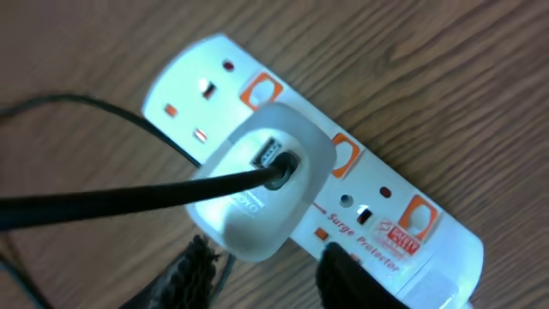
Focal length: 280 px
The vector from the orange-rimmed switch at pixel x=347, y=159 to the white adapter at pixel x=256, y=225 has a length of 6.3 centimetres.
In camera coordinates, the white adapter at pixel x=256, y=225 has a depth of 12.0 centimetres.
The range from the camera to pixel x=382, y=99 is 17.1 centimetres.
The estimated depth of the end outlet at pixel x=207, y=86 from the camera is 15.4 centimetres.
